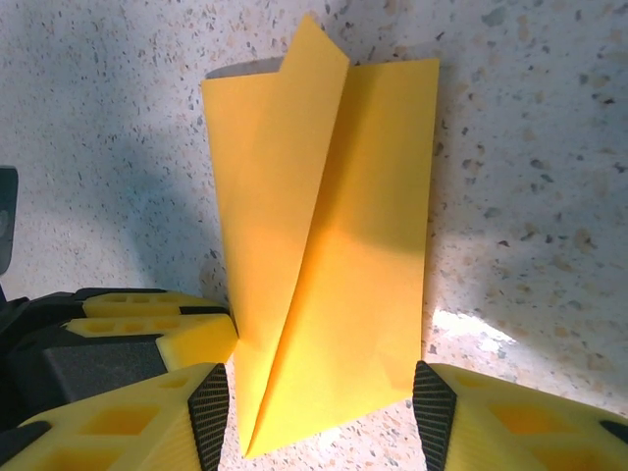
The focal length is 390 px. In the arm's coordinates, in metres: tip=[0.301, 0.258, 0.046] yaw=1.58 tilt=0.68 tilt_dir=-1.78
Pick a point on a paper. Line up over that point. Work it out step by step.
Paper: at (321, 141)
Spot straight below the gripper: (392, 320)
Gap right in the image ~ -0.024 m
Gap up in the image ~ 0.053 m
Image right, in the arm's axes = (cos(yaw), sin(yaw)) = (cos(1.58), sin(1.58)) = (-0.009, 1.000)
Image up, in the arm's axes = (-sin(yaw), cos(yaw)) = (-1.000, -0.009)
Move = gap right * image right + gap up * image up = -0.024 * (-0.009, 1.000) + 0.053 * (-1.000, -0.009) = (-0.053, -0.024) m
Goal = tip + move = (0.301, 0.258) + (-0.053, -0.024) = (0.248, 0.234) m
Distance to move = sqrt((-0.053)**2 + (-0.024)**2) = 0.058 m
Lined up already (within 0.02 m)? 0.058 >= 0.02, so no
